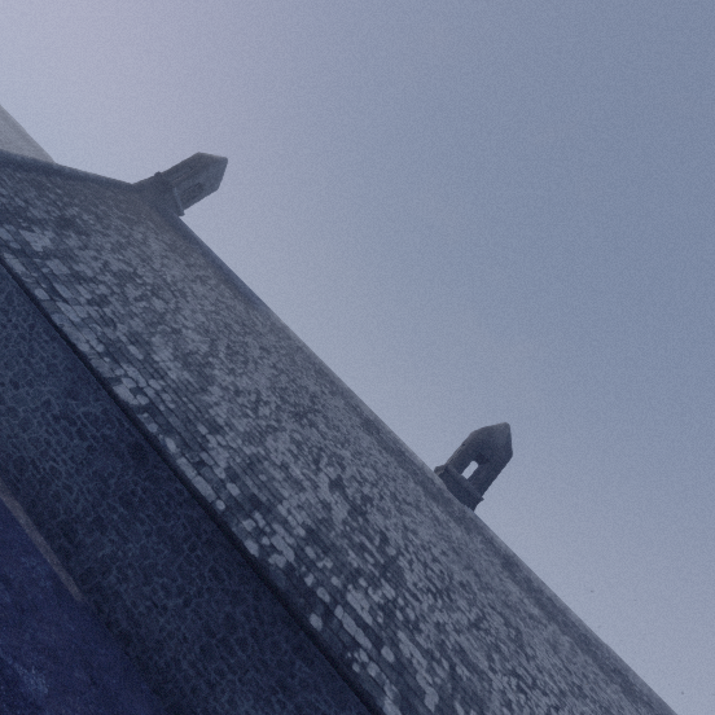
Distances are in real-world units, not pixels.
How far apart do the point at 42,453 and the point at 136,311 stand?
4.84 meters

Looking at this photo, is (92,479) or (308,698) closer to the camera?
(308,698)

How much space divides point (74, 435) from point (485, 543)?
1408cm

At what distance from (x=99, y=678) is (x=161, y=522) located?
8.97 feet

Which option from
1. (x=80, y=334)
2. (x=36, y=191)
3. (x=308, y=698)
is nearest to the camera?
(x=308, y=698)

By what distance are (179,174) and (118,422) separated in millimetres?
14785

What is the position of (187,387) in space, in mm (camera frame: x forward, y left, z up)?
(11545, 4841, -837)

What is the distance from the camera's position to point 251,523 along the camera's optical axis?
9754 mm

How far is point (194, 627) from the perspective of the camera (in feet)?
28.6

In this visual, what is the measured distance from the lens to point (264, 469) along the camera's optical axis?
36.8ft

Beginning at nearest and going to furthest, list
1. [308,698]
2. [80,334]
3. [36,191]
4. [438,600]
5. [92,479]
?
[308,698] → [92,479] → [80,334] → [438,600] → [36,191]

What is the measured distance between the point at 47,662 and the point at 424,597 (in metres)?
8.68

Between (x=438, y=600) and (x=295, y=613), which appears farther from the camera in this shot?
(x=438, y=600)

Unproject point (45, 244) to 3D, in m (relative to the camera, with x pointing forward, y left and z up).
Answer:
(12.06, 9.55, 3.47)

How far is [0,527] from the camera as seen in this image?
306 inches

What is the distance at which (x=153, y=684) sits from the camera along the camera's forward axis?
830 cm

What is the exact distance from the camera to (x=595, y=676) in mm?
14387

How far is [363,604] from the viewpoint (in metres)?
10.2

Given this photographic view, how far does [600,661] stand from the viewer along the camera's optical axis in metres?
15.3

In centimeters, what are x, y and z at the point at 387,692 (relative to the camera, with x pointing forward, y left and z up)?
(899, -59, -689)

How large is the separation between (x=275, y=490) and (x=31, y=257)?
956cm

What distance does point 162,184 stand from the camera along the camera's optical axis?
18.9 meters

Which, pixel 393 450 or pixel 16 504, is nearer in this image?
pixel 16 504
